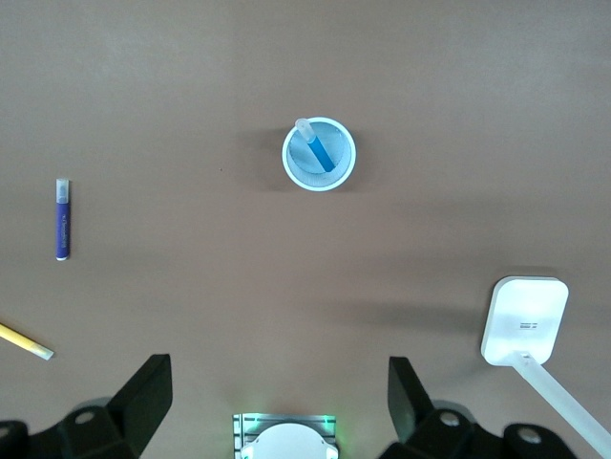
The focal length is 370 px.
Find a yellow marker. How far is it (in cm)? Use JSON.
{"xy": [27, 341], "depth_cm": 63.6}
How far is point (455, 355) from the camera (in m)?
0.658
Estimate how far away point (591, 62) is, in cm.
50.9
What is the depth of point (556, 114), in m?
0.530
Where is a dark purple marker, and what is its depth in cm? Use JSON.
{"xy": [61, 219], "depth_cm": 56.4}
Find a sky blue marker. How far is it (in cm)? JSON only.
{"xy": [317, 148], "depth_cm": 47.6}
